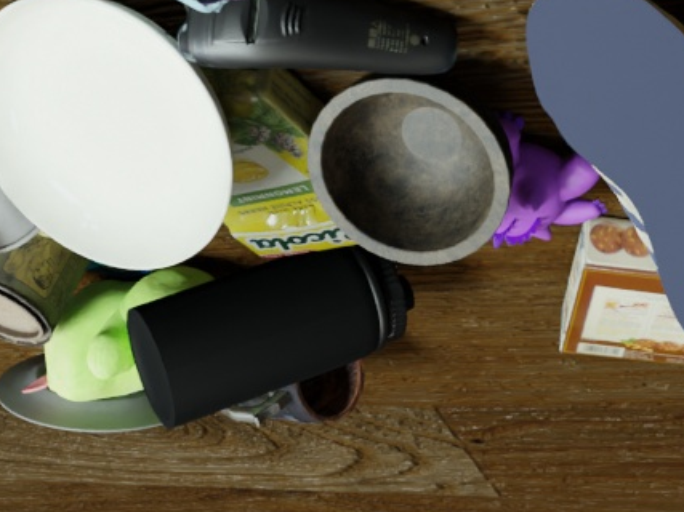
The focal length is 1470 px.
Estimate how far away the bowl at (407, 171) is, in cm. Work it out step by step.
Opposite edges: (309, 171), (510, 171)
True size across the view ~ 11.8 cm
Size in the image = 510 - 309 = 201 px
Depth = focal length * true size / size in the image = 1470 * 11.8 / 201 = 86.3 cm
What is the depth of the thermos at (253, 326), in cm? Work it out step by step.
Opposite edges: (139, 373), (405, 281)
True size across the view ~ 19.5 cm
Size in the image = sqrt((405 - 139)**2 + (373 - 281)**2) = 281 px
Depth = focal length * true size / size in the image = 1470 * 19.5 / 281 = 102.0 cm
